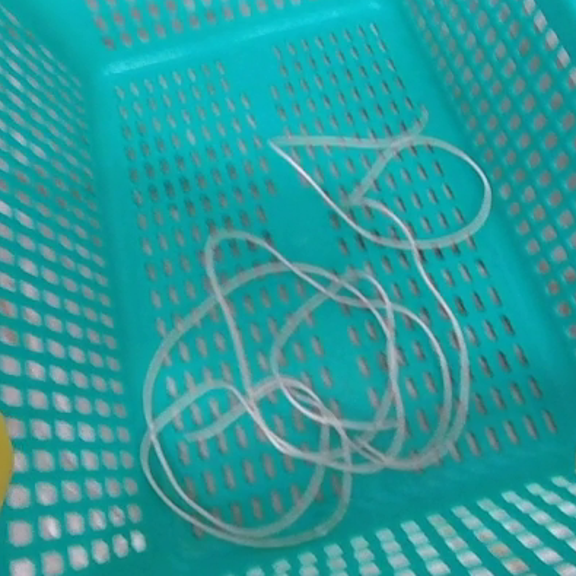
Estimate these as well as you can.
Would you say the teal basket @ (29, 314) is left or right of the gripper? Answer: left
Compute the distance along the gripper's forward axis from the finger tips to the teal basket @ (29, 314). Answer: 110 millimetres
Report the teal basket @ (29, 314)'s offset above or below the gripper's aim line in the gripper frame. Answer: 51 millimetres down
